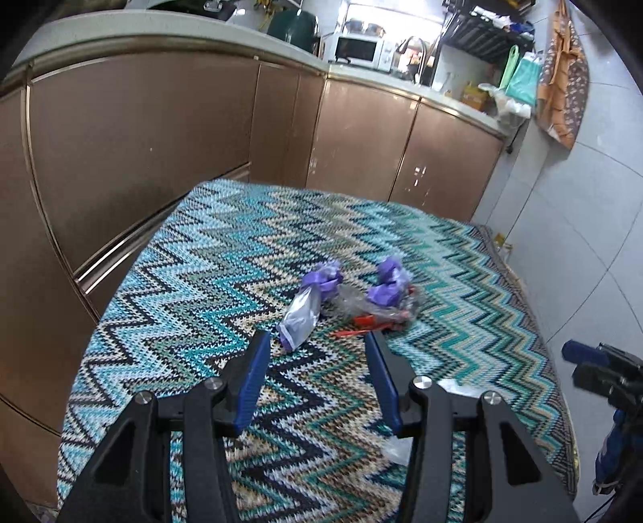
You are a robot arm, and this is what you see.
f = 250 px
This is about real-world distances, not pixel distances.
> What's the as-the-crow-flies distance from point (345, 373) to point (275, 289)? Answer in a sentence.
It's about 4.4 inches.
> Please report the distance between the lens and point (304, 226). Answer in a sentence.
Its depth is about 13.8 inches.
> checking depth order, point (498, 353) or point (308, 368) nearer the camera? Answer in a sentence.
It looks like point (308, 368) is nearer.
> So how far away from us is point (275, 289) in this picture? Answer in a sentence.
The camera is 10.0 inches from point (275, 289).
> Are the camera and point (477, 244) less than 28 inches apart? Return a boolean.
true
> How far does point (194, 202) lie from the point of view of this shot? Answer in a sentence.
I'd estimate 13.9 inches.
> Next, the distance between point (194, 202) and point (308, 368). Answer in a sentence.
My estimate is 12.4 inches.
